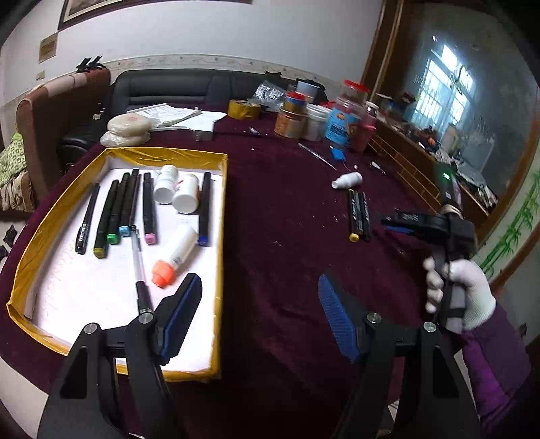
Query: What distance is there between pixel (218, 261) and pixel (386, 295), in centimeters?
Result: 22.2 centimeters
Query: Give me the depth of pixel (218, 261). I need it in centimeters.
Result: 17.9 centimeters
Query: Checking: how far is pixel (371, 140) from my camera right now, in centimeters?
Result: 131.2 centimeters
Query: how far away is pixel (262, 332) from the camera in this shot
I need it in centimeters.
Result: 17.3 centimeters
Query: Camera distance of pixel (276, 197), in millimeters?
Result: 337 millimeters
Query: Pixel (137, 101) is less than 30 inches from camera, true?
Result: no
